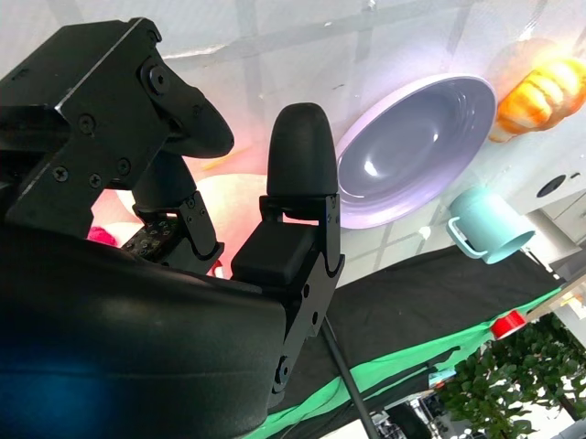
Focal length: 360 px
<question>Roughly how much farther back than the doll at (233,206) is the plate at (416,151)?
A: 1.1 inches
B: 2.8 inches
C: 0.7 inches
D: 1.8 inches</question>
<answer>B: 2.8 inches</answer>
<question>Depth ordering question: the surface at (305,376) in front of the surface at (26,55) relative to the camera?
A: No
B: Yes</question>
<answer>A: No</answer>
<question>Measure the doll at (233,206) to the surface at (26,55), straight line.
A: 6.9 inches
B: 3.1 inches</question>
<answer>A: 6.9 inches</answer>
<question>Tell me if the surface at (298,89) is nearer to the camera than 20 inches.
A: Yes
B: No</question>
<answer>A: Yes</answer>
